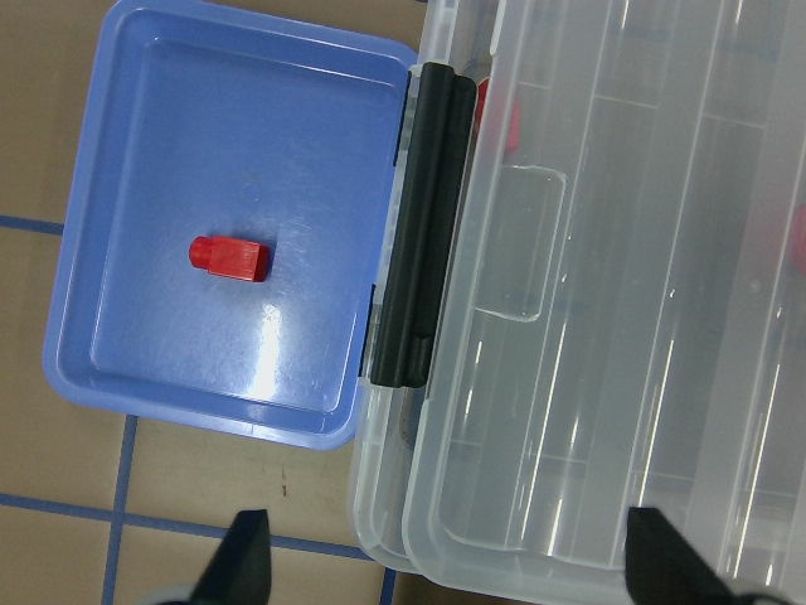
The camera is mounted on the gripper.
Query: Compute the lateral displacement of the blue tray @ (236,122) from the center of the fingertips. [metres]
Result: For the blue tray @ (236,122): 0.155 metres left.
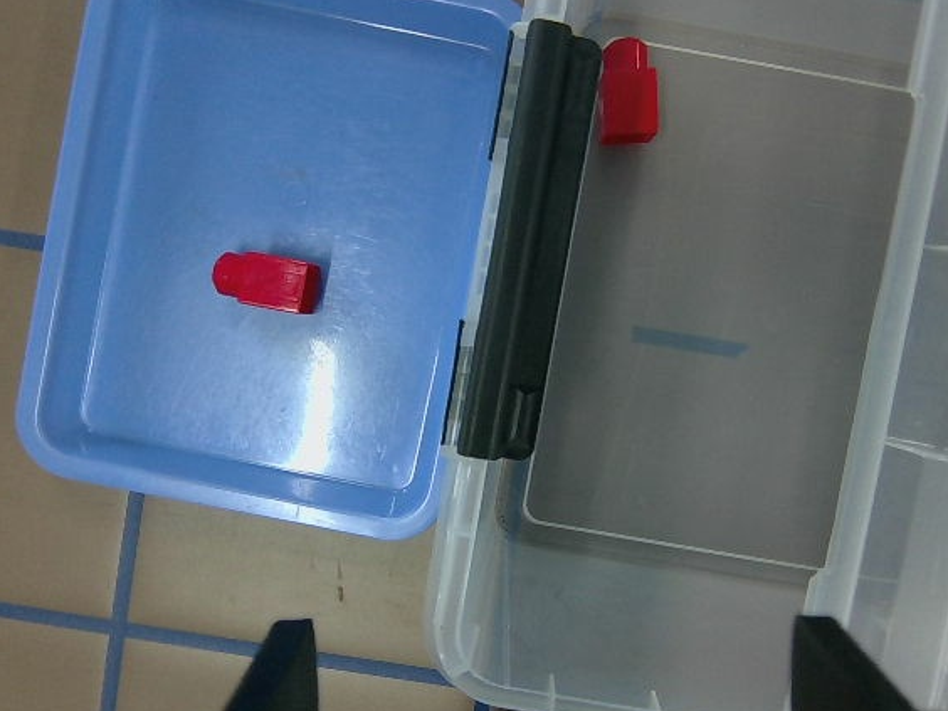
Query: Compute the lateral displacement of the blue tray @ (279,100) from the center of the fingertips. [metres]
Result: For the blue tray @ (279,100): 0.149 metres left.
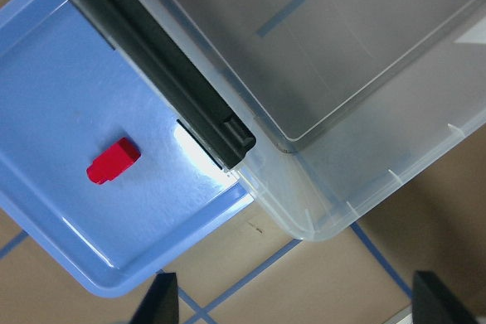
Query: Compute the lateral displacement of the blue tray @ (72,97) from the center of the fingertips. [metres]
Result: For the blue tray @ (72,97): 0.240 metres left.
